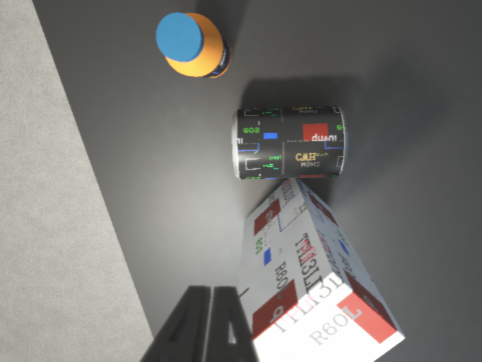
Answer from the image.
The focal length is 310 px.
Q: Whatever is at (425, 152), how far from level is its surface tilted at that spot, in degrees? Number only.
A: 0
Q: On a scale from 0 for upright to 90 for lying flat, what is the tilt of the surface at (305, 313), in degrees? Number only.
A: 90
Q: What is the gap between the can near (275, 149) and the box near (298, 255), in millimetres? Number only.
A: 7
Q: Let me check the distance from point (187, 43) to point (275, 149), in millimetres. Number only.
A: 128
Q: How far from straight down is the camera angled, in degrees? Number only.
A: 18
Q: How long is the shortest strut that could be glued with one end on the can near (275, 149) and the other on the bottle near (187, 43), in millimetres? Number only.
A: 40
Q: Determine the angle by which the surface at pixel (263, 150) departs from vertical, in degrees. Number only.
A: 89
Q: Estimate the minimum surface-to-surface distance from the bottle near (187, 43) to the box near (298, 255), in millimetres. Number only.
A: 141
